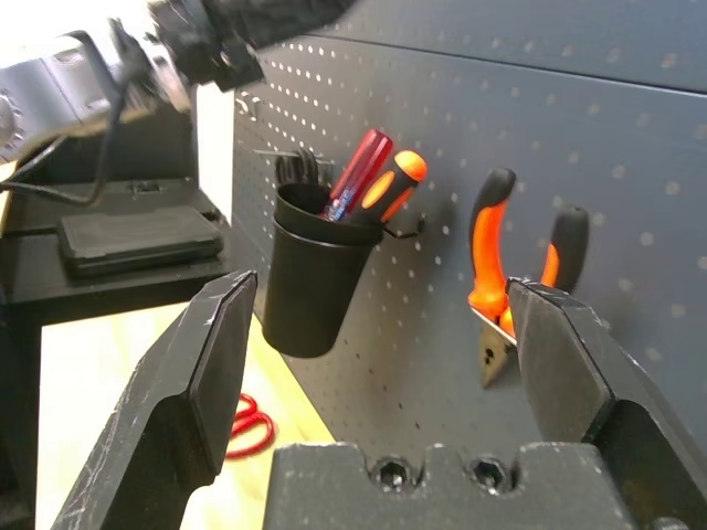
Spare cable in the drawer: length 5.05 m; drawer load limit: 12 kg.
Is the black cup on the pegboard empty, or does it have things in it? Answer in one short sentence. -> The black cup has tools in it.
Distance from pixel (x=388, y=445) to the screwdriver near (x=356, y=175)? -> 25.5 centimeters
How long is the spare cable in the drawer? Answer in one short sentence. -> The spare cable is 5.05 m long.
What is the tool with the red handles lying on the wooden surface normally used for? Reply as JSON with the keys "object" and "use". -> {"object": "scissors", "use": "cutting things such as paper or tape"}
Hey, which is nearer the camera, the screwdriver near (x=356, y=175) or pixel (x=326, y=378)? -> the screwdriver near (x=356, y=175)
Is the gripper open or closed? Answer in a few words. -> It is open.
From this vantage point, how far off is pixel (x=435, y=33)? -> 30.0 centimeters
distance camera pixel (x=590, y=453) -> 6.2 centimeters
